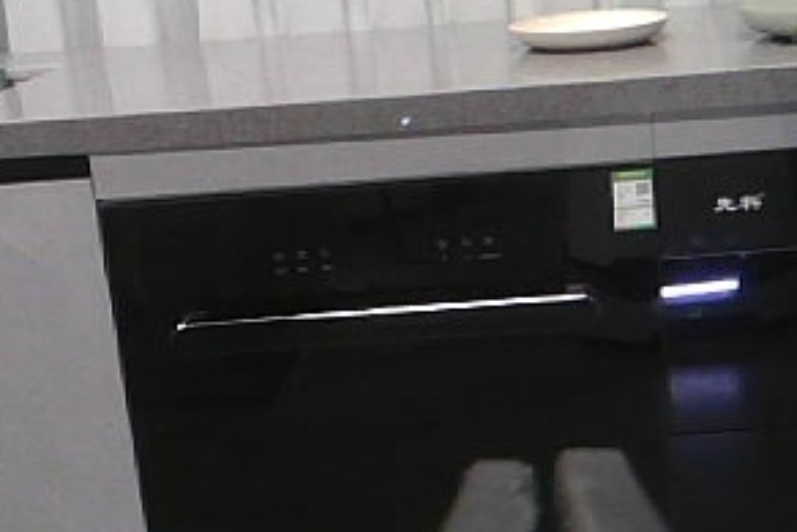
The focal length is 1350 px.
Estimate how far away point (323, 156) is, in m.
1.402
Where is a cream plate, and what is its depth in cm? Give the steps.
Location: (580, 31)
Edges: (518, 36), (662, 22)
Span in pixels = √((662 - 518)² + (36 - 22)²) = 145 px
Real span ≈ 17.1 cm
Depth = focal length · real span / span in pixels = 1350 · 17.1 / 145 = 159.2 cm
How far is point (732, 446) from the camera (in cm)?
148.4
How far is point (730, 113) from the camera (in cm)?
139.1
